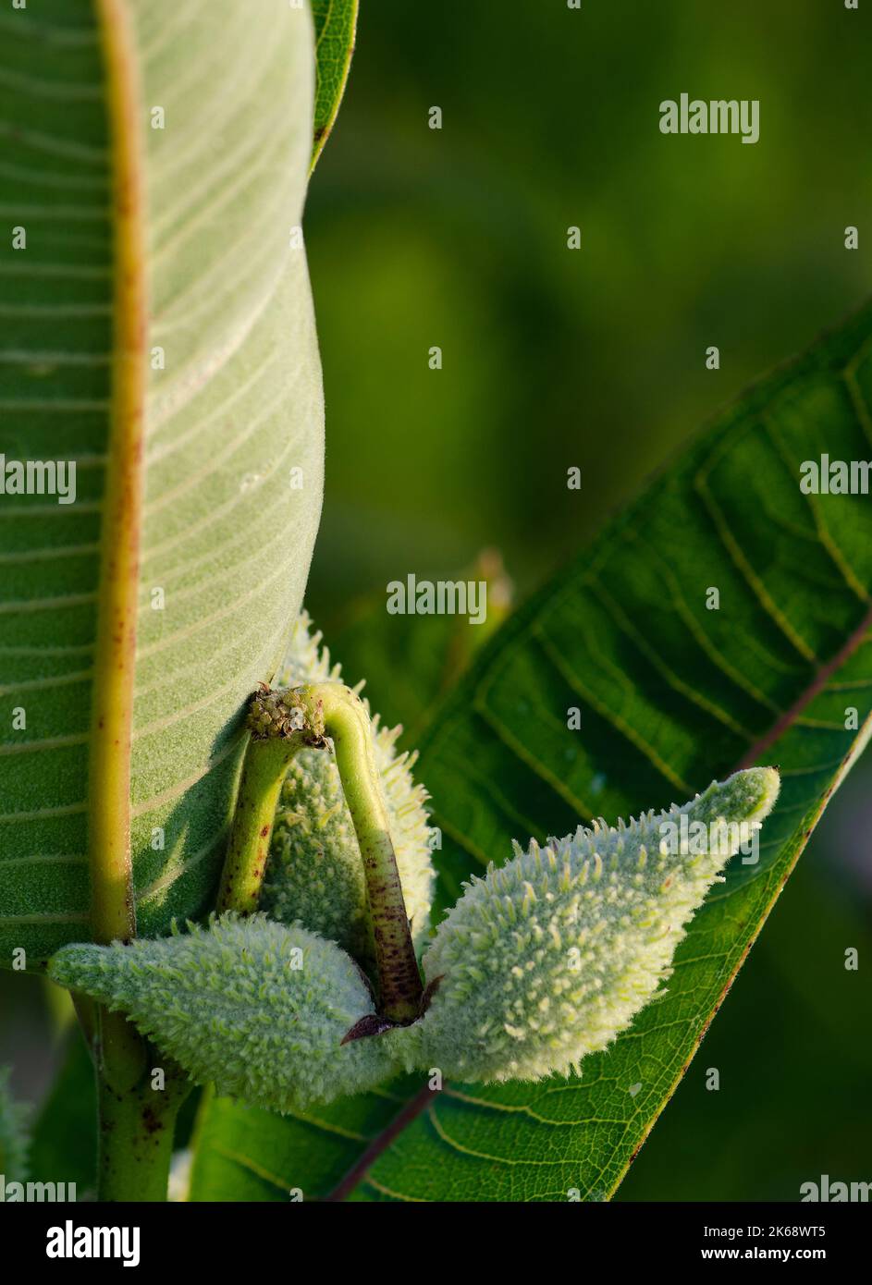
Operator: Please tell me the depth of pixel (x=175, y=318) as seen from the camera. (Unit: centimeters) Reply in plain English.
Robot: It's 33.9 cm away.
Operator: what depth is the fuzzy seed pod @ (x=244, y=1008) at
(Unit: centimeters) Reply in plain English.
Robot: I'd say 37.2 cm.
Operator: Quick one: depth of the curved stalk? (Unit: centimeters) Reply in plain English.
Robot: Estimated at 38.6 cm.
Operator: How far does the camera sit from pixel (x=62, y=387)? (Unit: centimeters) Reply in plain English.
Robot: I'd say 34.0 cm.
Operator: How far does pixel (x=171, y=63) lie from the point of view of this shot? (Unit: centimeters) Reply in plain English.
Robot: 31.9 cm.
